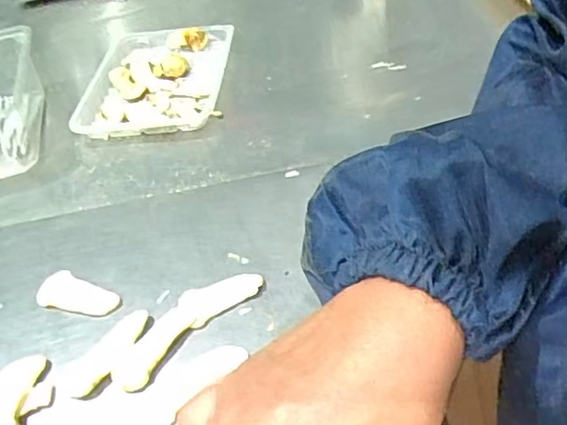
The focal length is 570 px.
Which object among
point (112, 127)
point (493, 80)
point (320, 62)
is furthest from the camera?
point (320, 62)

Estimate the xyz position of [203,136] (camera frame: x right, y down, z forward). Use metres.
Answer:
(-0.071, -0.068, 0.503)

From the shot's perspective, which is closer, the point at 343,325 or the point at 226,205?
the point at 343,325

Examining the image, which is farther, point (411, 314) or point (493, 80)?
point (493, 80)

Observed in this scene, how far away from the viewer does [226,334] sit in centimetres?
34.6

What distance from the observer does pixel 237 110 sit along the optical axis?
528mm

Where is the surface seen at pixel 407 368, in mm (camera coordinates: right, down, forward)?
(45, 56, 204)

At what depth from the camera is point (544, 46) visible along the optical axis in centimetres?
30.3

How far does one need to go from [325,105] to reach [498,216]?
31.4 cm

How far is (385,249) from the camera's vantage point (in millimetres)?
235

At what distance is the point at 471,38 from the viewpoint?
0.571 metres

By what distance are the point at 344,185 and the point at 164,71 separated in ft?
1.225

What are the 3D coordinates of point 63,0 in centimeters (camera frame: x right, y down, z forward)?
(-29.9, -28.8, 76.8)

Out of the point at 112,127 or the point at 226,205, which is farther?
the point at 112,127

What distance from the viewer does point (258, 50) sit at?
0.603 m

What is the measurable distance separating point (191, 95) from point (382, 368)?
0.400m

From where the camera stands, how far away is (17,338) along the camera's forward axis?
36.9 cm

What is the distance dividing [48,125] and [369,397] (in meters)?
0.474

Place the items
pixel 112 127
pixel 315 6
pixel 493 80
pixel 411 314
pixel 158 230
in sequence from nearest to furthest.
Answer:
pixel 411 314 < pixel 493 80 < pixel 158 230 < pixel 112 127 < pixel 315 6

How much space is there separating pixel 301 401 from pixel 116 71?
45.9cm

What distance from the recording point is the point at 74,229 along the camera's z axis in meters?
0.441

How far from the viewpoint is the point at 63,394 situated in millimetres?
335

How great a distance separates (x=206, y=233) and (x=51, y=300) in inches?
4.51
